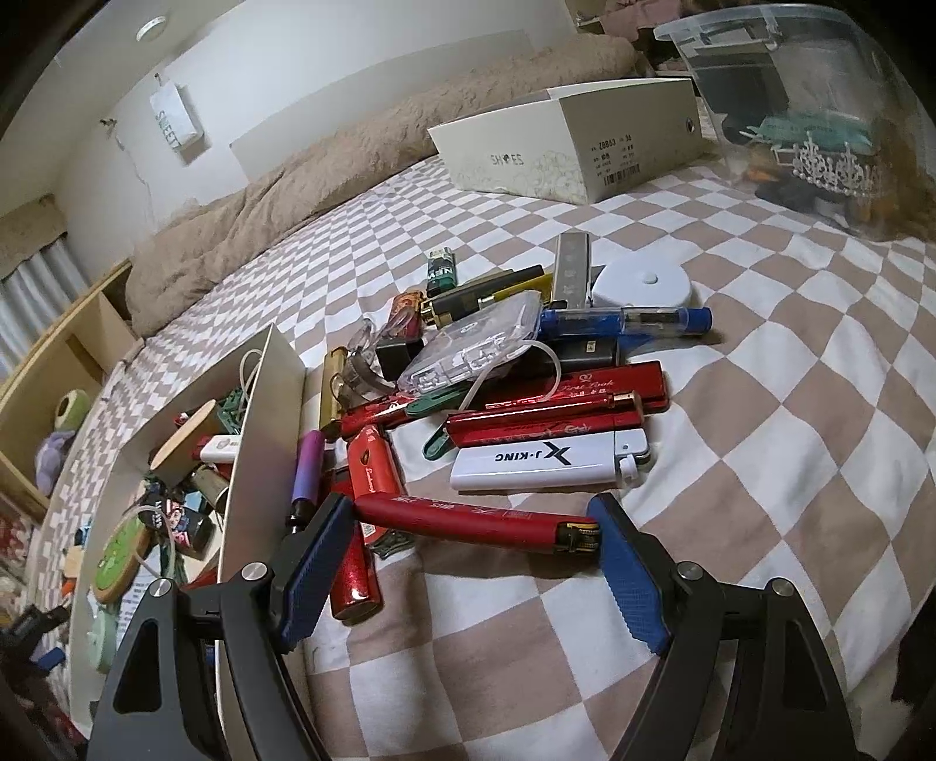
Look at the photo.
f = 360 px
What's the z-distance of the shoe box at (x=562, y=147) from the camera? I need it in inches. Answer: 10.7 inches
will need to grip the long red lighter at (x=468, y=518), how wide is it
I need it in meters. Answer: 0.012 meters
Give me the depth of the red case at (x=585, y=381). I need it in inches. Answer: 5.8 inches
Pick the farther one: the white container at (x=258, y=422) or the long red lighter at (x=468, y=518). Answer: the white container
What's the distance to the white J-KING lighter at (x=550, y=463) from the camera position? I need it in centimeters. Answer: 12.8 centimeters
